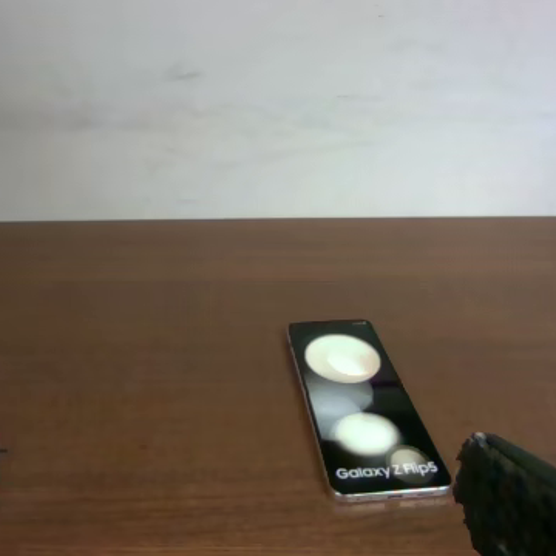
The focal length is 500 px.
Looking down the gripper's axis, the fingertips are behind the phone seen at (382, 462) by 0.149 m.
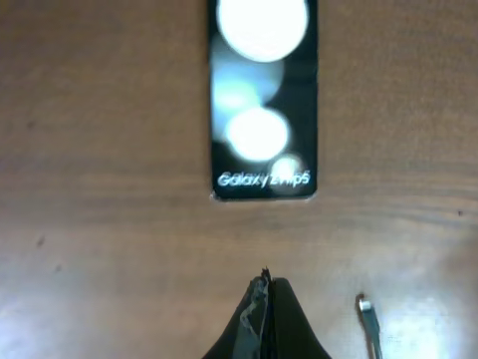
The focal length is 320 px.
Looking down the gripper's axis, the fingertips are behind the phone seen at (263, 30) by 0.159 m.
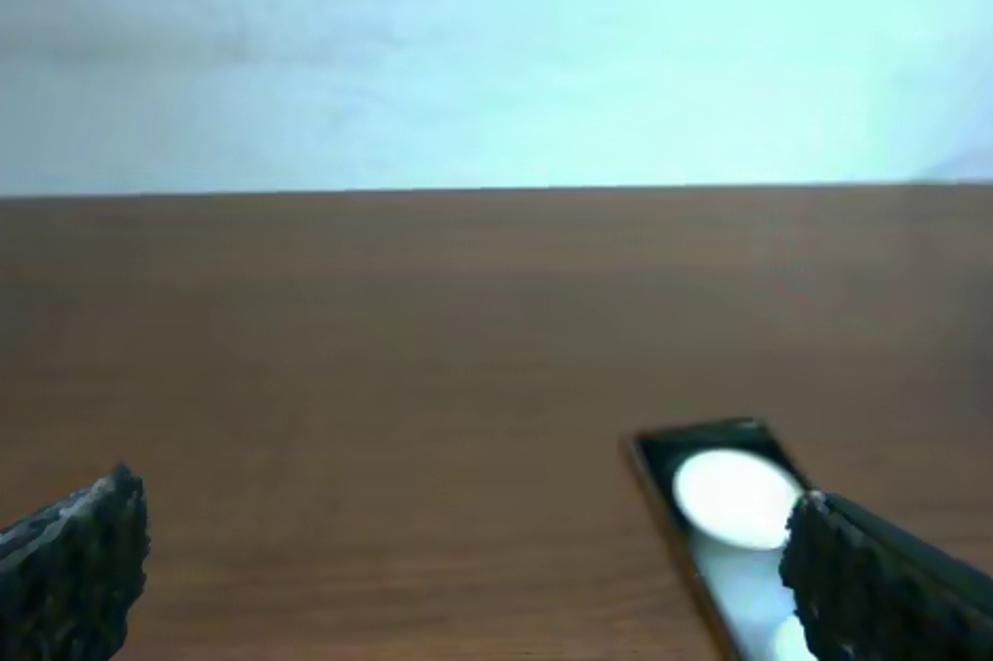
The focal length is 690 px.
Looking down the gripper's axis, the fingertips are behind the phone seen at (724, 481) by 0.177 m.
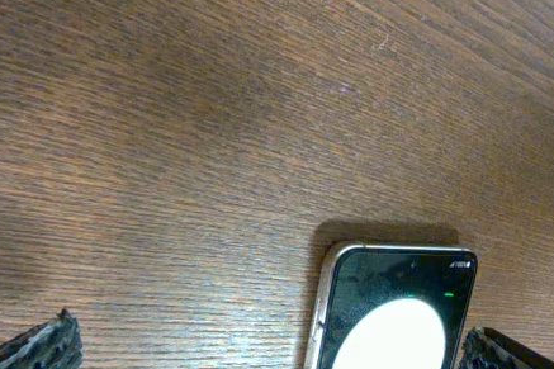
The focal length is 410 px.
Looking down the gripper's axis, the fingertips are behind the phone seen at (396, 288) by 0.054 m.
